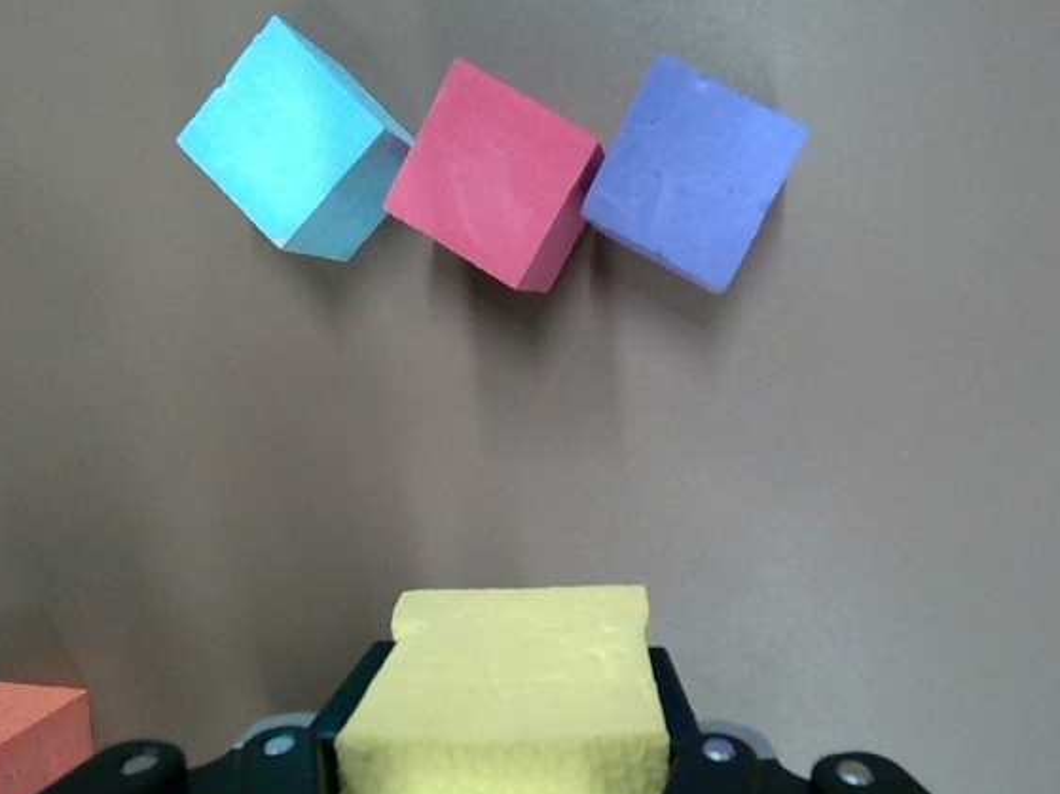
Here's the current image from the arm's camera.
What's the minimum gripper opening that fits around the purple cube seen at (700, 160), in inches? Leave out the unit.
2.2
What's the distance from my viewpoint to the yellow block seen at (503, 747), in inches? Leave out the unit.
4.9
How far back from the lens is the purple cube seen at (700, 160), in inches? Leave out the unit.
9.9
